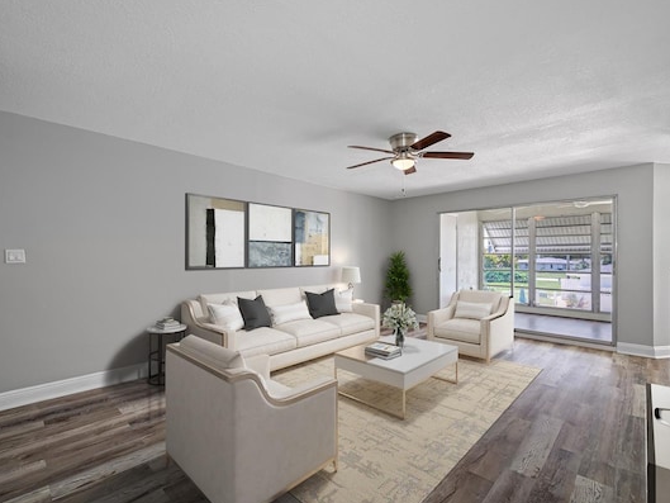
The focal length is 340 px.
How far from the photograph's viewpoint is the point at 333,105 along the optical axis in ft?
9.45

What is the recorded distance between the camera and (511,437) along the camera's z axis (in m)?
2.68

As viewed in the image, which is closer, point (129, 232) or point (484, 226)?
point (129, 232)

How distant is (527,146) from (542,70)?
1.79 metres

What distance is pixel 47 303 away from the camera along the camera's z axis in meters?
3.10

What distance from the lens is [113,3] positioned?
1.69 meters

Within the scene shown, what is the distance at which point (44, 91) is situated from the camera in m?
2.57

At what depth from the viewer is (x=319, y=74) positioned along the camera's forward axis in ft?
7.83

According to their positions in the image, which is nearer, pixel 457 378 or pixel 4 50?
pixel 4 50

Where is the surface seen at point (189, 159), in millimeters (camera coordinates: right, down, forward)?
(-1846, -1166, 4194)

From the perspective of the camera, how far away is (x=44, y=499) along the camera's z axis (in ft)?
6.10

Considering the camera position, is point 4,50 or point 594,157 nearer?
point 4,50

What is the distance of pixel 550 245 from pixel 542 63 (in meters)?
5.30

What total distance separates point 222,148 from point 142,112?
1101 mm

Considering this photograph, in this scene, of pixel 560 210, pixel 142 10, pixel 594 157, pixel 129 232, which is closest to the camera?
pixel 142 10

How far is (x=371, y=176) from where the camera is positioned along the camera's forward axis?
17.7 feet

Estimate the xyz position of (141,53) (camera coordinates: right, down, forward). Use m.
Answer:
(-1.24, -1.26, 2.11)

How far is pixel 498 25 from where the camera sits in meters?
1.94

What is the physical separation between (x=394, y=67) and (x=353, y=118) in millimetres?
834

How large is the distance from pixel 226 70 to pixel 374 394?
3118 mm

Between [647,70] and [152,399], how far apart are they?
4786 millimetres

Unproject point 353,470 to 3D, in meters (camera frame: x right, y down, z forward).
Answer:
(0.12, 1.42, 2.21)

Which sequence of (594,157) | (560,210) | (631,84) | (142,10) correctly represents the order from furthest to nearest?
1. (560,210)
2. (594,157)
3. (631,84)
4. (142,10)
